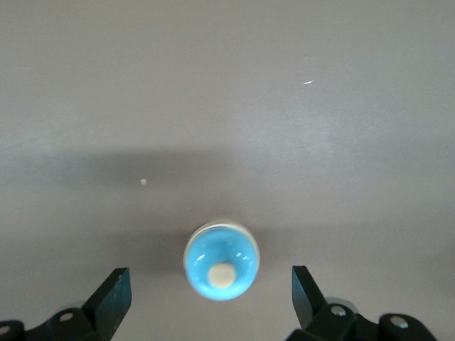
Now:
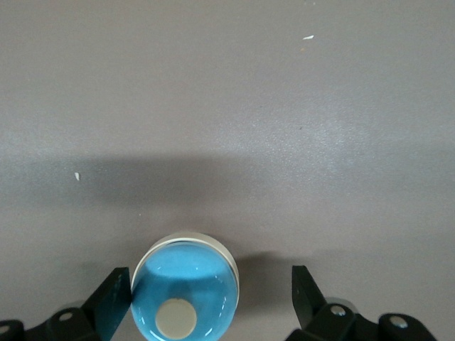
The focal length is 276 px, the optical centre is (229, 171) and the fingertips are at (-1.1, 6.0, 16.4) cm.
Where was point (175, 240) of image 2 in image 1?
[211, 226]
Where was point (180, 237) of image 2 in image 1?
[215, 224]
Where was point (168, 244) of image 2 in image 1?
[207, 229]
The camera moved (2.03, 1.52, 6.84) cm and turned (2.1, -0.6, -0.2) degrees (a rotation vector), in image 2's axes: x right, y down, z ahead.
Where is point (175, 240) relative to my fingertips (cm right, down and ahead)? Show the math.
Same point in image 1: (211, 226)
Lens distortion: small
With the camera's turn undone = (211, 226) rotated by (-2.1, 0.6, 0.2) degrees = (214, 237)
Shift in x = 214 - 175 = 39 px
Pixels from centre = 214 - 229 = -15 px
Depth = (focal length · move right - pixels from centre · move ahead) / shift = (276 · 2.03 - (-15) · 6.84) / 39 = (560.28 - (-102.6)) / 39 = 662.88 / 39 = 17.0 cm
Right of the camera = (x - centre x) · depth / focal length = (175 - 229) · 17.0 / 276 = -3.3 cm
Down from the camera = (y - centre y) · depth / focal length = (240 - 171) · 17.0 / 276 = 4.2 cm
From the fingertips = (right, down, depth) - fingertips = (-3.3, 4.2, 17.0) - (-1.1, 6.0, 16.4) = (-2.2, -1.8, 0.6) cm
Between the fingers? maybe
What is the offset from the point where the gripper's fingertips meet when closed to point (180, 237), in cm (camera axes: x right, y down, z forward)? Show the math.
Same point in image 1: (215, 224)
Lens distortion: small
With the camera's turn undone = (215, 224) rotated by (-2.1, 0.6, 0.2) degrees = (218, 234)
Shift in x = 218 - 180 = 38 px
Pixels from centre = 218 - 229 = -11 px
Depth = (focal length · move right - pixels from centre · move ahead) / shift = (276 · 2.03 - (-11) · 6.84) / 38 = (560.28 - (-75.24)) / 38 = 635.52 / 38 = 16.7 cm
Right of the camera = (x - centre x) · depth / focal length = (180 - 229) · 16.7 / 276 = -3.0 cm
Down from the camera = (y - centre y) · depth / focal length = (237 - 171) · 16.7 / 276 = 4.0 cm
From the fingertips = (right, down, depth) - fingertips = (-3.0, 4.0, 16.7) - (-1.1, 6.0, 16.4) = (-1.9, -2.0, 0.3) cm
Between the fingers? no
